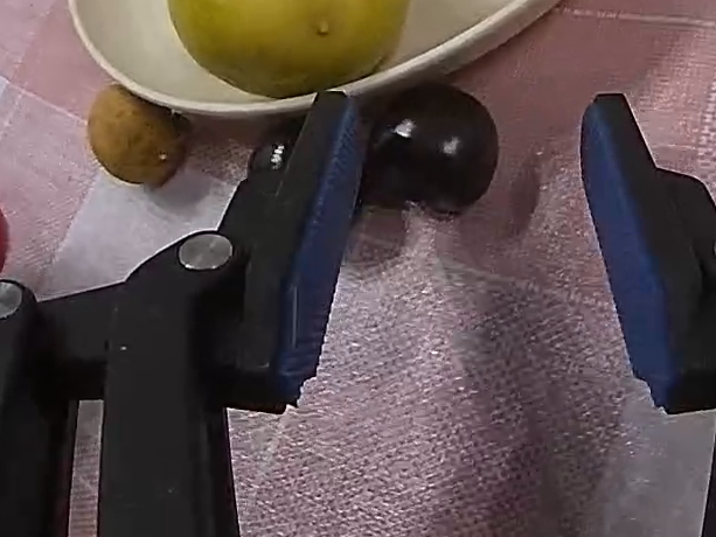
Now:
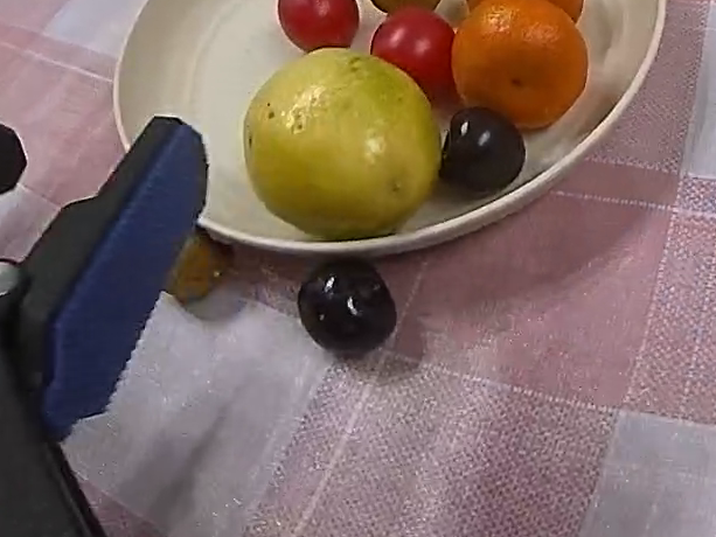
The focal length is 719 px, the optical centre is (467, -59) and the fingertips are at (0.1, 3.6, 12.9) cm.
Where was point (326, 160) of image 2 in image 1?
out of view
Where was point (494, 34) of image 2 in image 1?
out of view
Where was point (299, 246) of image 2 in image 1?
[242, 109]
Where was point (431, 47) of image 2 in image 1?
out of view
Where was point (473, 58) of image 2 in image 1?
out of view
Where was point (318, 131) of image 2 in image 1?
out of view
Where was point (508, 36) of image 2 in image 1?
out of view
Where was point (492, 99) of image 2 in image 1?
out of view
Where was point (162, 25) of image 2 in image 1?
out of view
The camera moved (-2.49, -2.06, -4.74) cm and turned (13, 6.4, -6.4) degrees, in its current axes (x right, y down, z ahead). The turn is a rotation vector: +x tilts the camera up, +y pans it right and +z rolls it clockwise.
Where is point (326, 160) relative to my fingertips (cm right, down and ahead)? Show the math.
Same point in image 1: out of view, so can't triangulate
Depth ≈ 17.1 cm
Right of the camera ≈ -3.5 cm
Down from the camera ≈ 5.5 cm
From the fingertips = (right, down, depth) - fingertips = (-3.5, 5.5, 17.1) - (0.1, 3.6, 12.9) = (-3.6, 1.9, 4.2) cm
If I closed now, would that point be between the fingertips? no
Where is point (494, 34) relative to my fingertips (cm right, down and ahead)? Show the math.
Same point in image 1: out of view, so can't triangulate
Depth ≈ 20.8 cm
Right of the camera = (x - centre x) × depth / focal length = (494 - 467) × 20.8 / 719 = 0.8 cm
Down from the camera = (y - centre y) × depth / focal length = (34 - (-59)) × 20.8 / 719 = 2.7 cm
From the fingertips = (right, down, depth) - fingertips = (0.8, 2.7, 20.8) - (0.1, 3.6, 12.9) = (0.7, -0.9, 7.9) cm
If I closed now, would that point be between the fingertips? no
